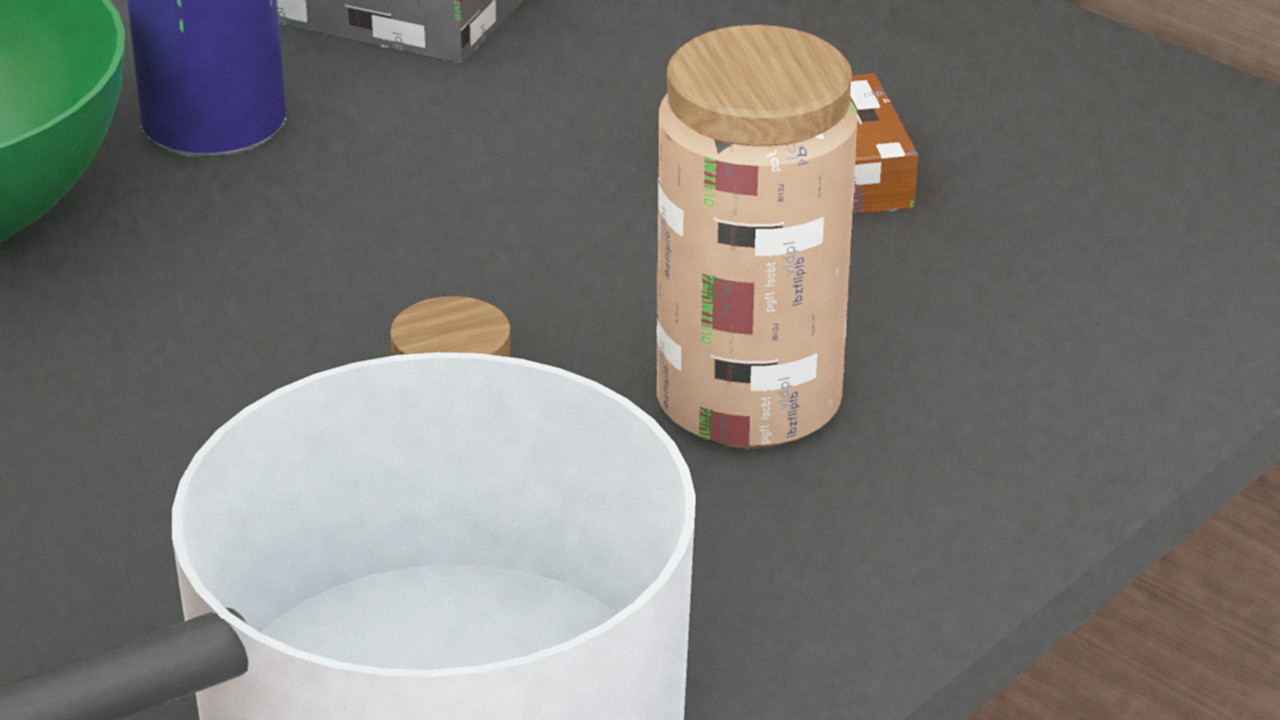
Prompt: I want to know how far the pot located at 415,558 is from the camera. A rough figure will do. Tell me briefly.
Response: The depth is 1.04m.

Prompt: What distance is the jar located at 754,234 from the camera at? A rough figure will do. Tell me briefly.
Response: About 1.05m.

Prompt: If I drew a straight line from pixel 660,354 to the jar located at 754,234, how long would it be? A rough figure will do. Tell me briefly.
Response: Estimated: 0.08m.

